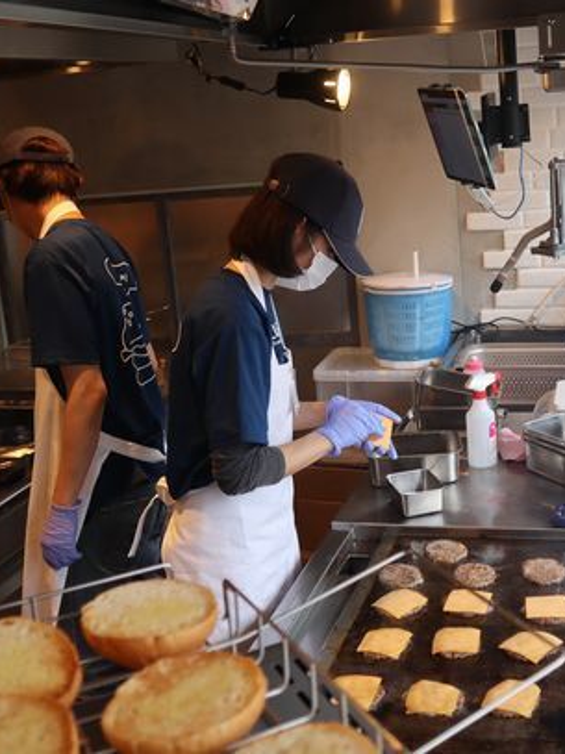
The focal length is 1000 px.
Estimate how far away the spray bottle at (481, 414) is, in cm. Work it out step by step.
Edges: (482, 371), (481, 469)
True span ≈ 25.4 cm
Span in pixels = √((482 − 481)² + (469 − 371)²) = 98 px
Distance from the camera = focal length × true span ÷ span in pixels = 1000 × 25.4 ÷ 98 = 259.2 cm
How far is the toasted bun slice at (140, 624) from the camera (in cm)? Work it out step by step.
Edges: (85, 640), (216, 599)
True span ≈ 13.9 cm
Span in pixels = √((216 − 85)² + (640 − 599)²) = 137 px
Distance from the camera = focal length × true span ÷ span in pixels = 1000 × 13.9 ÷ 137 = 101.5 cm
